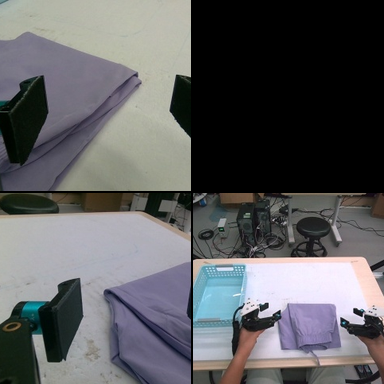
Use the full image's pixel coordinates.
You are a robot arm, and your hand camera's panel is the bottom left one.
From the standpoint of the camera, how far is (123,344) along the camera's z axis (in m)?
0.162

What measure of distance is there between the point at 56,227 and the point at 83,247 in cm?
9.1

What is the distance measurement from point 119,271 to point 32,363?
24.0cm

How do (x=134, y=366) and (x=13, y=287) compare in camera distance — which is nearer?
(x=134, y=366)

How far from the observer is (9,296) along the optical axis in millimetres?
210

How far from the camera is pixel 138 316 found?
0.632 ft

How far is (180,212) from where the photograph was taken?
9.237 feet

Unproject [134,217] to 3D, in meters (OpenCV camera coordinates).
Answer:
(0.122, -0.221, 0.522)

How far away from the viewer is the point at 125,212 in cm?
54.4

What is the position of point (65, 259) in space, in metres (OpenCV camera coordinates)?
(-0.046, -0.046, 0.284)

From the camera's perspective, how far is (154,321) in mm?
186

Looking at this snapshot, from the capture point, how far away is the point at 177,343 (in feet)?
0.560

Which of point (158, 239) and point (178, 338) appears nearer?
point (178, 338)

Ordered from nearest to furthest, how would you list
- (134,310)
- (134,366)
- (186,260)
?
(134,366), (134,310), (186,260)

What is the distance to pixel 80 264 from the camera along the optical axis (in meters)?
0.280

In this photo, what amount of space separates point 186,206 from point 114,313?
10.652ft

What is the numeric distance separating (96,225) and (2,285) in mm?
266
